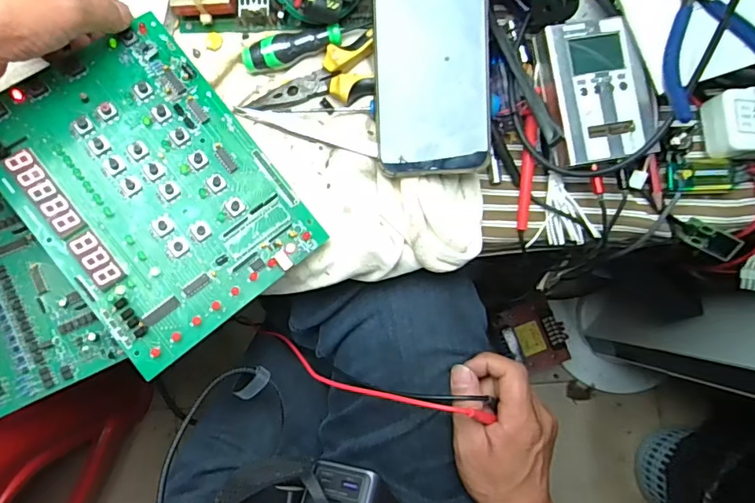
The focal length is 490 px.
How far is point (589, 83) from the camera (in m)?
0.346
